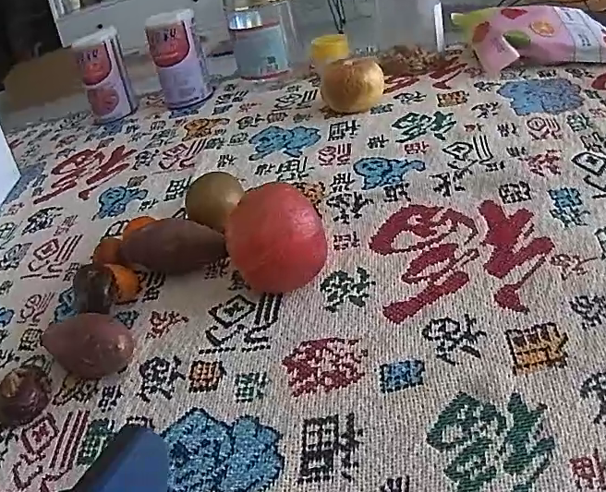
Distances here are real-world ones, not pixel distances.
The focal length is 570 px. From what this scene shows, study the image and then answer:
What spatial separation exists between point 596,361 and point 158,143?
520mm

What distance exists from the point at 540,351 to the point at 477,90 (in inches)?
14.61

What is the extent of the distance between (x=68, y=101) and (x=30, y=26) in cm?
75.3

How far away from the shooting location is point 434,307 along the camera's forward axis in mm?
332

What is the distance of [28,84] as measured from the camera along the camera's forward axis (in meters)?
2.900

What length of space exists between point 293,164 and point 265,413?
10.80 inches

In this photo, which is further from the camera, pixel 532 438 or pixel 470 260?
pixel 470 260

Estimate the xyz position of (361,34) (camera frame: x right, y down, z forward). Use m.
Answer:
(0.254, -1.011, 2.580)

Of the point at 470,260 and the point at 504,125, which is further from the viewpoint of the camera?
the point at 504,125

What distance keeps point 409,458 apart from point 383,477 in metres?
0.016

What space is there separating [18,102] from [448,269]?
10.719 ft

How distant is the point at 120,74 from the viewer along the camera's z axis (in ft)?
2.359

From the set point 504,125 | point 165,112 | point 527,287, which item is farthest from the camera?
point 165,112

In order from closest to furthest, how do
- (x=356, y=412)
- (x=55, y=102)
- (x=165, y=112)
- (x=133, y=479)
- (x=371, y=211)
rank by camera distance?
(x=133, y=479)
(x=356, y=412)
(x=371, y=211)
(x=165, y=112)
(x=55, y=102)

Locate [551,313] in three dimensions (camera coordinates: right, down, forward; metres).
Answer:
(0.143, 0.039, 0.305)

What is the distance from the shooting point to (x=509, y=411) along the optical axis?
260mm

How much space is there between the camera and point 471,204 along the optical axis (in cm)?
41.0

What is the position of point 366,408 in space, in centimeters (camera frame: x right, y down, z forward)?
(3.1, 8.4, 28.5)

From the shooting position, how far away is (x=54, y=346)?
34.5 cm

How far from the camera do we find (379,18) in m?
0.642

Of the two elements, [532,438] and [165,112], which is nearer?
[532,438]

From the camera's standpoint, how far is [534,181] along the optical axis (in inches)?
16.07

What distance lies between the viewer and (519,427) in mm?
252
